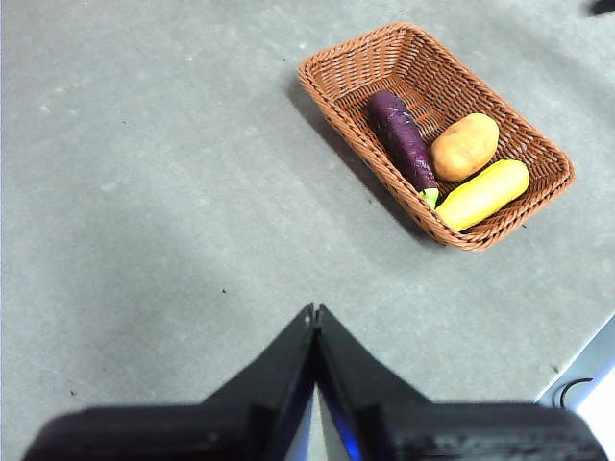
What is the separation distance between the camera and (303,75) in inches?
19.54

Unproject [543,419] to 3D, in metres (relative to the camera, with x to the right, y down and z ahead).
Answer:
(0.029, 0.024, 0.055)

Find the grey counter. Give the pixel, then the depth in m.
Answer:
(145, 173), 0.476 m

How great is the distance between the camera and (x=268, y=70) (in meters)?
0.583

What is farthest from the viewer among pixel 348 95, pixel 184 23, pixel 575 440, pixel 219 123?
pixel 184 23

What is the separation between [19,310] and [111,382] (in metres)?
0.108

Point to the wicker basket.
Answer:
(332, 91)

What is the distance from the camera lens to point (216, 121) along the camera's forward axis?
0.527 metres

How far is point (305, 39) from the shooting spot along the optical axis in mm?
625

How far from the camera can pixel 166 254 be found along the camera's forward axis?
0.431 metres

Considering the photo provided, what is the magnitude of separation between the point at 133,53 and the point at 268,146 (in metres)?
0.226

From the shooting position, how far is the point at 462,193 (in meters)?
0.450

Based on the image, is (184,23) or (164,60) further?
(184,23)

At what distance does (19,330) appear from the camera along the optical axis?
37.7 cm

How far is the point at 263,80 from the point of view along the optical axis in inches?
22.56

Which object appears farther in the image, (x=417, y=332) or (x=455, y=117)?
(x=455, y=117)

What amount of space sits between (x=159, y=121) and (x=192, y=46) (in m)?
0.140

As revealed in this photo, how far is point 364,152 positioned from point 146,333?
27.7 cm

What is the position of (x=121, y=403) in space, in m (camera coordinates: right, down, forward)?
(-0.159, 0.142, 0.360)
